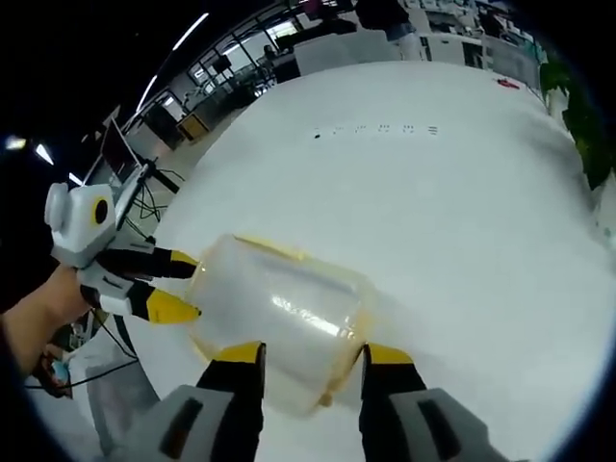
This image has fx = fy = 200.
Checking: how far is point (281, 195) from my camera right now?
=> 30.7cm
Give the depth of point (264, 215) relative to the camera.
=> 30.3cm
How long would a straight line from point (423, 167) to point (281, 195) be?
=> 21.3cm
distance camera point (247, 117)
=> 62.7cm
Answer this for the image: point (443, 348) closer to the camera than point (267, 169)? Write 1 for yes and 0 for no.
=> 1
